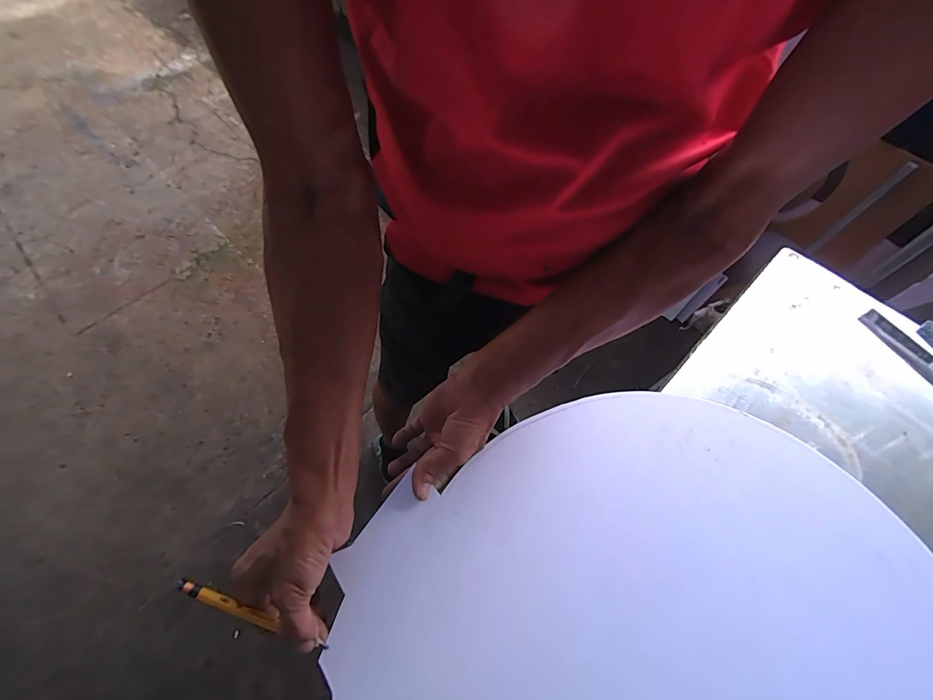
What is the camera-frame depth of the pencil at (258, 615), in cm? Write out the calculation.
Opposite edges: (177, 582), (326, 648)
True size across the view ~ 13.5 cm
Size in the image = sqrt((326 - 177)**2 + (648 - 582)**2) = 163 px
Focal length ~ 400 px
Depth = focal length * true size / size in the image = 400 * 13.5 / 163 = 33.1 cm
